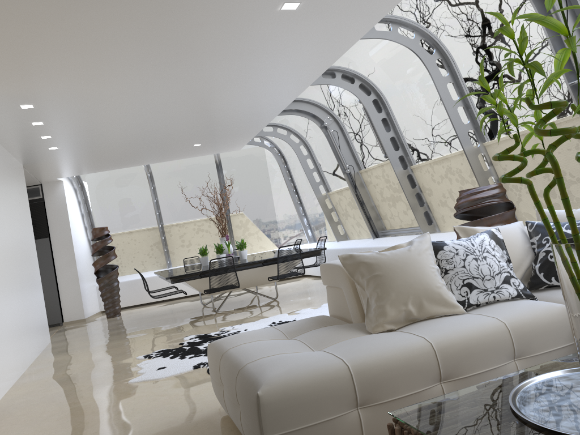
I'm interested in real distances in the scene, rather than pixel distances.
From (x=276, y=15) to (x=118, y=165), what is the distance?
20.9 feet

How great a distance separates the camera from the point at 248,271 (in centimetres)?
778

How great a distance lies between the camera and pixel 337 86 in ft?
25.1

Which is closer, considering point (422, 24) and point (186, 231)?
point (422, 24)

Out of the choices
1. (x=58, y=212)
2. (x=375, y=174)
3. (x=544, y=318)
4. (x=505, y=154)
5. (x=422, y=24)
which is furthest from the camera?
(x=58, y=212)

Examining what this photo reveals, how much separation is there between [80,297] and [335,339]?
8.69 meters

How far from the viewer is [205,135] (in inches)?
327

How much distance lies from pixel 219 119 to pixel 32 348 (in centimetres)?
402

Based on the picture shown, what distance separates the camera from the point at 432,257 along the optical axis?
120 inches

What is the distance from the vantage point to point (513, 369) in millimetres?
2587

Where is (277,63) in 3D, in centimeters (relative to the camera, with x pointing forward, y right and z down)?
(536, -13, -165)

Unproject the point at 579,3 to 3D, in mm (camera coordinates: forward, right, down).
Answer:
(4184, 2413, -1781)

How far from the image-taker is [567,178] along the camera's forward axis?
4985 mm

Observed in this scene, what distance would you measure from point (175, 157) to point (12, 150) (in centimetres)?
319

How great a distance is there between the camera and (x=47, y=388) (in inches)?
193

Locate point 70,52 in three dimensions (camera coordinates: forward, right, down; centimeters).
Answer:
(421, -184, -138)

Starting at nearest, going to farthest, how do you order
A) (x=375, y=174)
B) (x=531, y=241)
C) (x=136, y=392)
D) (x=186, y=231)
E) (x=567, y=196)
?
(x=567, y=196), (x=531, y=241), (x=136, y=392), (x=375, y=174), (x=186, y=231)

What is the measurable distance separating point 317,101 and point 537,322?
626cm

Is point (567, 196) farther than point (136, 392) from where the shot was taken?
No

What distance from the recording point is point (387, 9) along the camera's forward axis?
445 centimetres

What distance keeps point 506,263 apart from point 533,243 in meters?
0.35

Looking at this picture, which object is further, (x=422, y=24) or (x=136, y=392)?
(x=422, y=24)

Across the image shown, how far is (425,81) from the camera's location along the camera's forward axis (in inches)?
247
